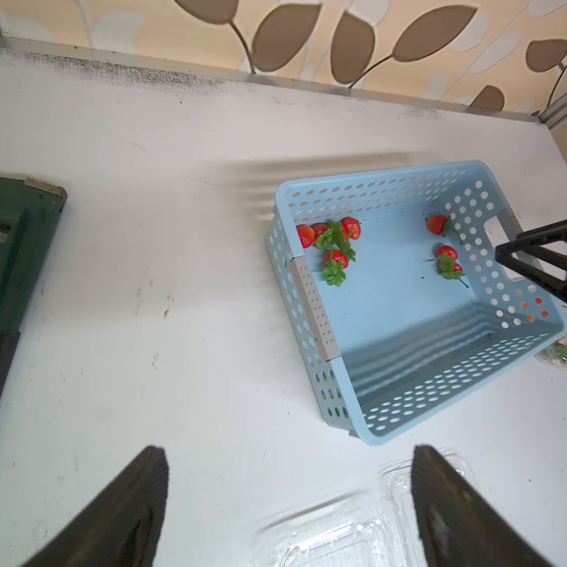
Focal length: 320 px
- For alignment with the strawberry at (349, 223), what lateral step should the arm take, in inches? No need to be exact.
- right: 3 in
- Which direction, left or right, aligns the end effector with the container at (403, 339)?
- right
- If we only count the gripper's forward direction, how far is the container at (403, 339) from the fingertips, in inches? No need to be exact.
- ~9 in
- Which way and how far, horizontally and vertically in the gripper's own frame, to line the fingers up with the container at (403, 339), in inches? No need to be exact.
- right: 5 in and down: 5 in
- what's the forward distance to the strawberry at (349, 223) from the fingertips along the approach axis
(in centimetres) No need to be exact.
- ~29 cm
